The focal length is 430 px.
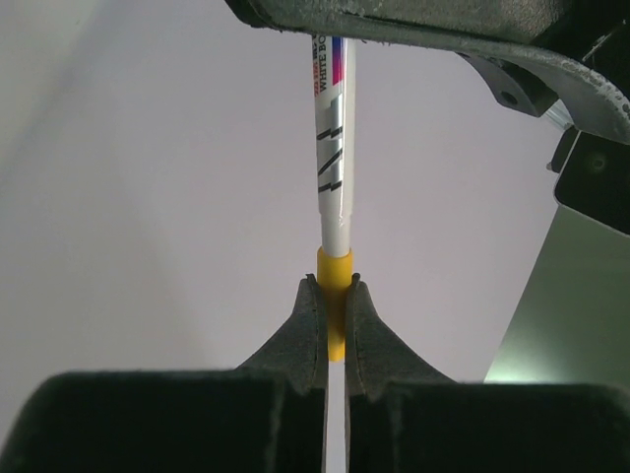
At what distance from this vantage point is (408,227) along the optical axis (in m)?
0.801

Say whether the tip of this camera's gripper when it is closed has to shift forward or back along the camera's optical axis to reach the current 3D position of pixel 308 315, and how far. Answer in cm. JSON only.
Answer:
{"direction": "back", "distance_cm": 4.5}

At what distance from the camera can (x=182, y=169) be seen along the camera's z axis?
0.725 m

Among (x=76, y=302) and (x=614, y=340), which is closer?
(x=76, y=302)

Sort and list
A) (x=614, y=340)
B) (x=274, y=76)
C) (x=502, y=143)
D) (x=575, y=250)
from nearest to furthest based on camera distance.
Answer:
1. (x=274, y=76)
2. (x=502, y=143)
3. (x=614, y=340)
4. (x=575, y=250)

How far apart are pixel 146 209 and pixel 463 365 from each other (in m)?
0.658

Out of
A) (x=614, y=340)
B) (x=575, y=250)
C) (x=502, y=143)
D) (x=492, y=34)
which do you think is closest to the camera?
(x=492, y=34)

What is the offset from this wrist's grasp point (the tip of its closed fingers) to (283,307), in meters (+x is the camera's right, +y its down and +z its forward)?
(-0.063, 0.112, 0.623)

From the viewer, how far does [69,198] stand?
2.233ft

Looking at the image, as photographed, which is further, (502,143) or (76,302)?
(502,143)

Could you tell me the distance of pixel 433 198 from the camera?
814 millimetres

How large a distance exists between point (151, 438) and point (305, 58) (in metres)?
0.820

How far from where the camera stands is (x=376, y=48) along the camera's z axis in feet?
2.539

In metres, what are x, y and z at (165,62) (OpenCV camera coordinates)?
(-0.245, -0.287, 0.714)

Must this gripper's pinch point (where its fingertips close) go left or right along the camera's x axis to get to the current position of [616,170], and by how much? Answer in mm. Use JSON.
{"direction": "right", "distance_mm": 110}

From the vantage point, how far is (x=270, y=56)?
2.496 ft

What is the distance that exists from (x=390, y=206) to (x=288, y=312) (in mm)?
271

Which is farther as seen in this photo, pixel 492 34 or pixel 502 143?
pixel 502 143

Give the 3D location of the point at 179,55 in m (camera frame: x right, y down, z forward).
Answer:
(-0.225, -0.302, 0.721)

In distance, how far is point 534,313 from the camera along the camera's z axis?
4.022ft

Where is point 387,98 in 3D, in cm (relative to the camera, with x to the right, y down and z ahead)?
(13.7, -26.0, 78.9)

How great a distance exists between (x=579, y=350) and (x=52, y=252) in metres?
1.306

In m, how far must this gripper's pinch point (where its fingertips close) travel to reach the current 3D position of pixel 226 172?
0.628

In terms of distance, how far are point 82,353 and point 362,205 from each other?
0.522 m

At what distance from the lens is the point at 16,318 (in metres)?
0.665

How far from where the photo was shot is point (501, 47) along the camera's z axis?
0.102 metres

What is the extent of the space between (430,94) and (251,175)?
380mm
